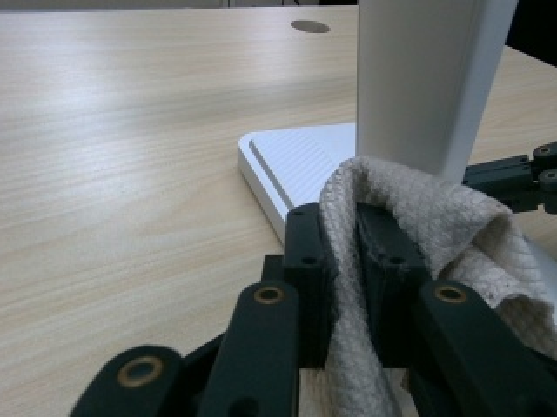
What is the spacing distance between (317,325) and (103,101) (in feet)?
0.88

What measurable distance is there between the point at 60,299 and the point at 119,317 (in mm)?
27

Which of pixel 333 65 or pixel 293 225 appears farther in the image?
pixel 333 65

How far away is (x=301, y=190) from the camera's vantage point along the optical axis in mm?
192

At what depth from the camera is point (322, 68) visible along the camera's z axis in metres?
0.37

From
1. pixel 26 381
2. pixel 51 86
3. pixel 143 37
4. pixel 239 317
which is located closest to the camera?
pixel 239 317

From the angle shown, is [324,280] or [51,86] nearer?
[324,280]

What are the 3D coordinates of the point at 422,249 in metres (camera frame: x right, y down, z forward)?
(0.033, 0.009, 0.084)

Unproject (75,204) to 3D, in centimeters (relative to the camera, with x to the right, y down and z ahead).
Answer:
(-10.5, -0.2, 20.5)

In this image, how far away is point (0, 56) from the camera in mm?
324

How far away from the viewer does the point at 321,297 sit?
77 mm

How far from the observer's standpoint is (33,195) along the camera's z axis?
20.7 centimetres

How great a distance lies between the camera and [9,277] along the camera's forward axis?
16.9cm

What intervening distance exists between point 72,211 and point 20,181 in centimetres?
4.1

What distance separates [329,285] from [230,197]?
0.14m

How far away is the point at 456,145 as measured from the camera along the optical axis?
0.247 feet

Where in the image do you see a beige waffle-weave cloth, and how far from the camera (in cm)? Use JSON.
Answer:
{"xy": [425, 226], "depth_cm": 8.4}

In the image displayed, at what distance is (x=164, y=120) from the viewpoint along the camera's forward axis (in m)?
0.27
